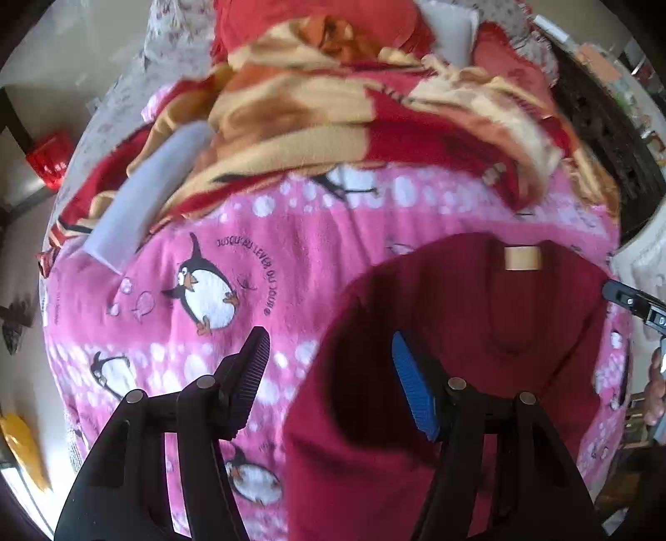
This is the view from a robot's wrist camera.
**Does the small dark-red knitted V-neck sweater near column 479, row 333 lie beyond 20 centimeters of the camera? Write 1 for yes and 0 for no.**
0

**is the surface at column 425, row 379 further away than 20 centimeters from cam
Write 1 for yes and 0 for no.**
0

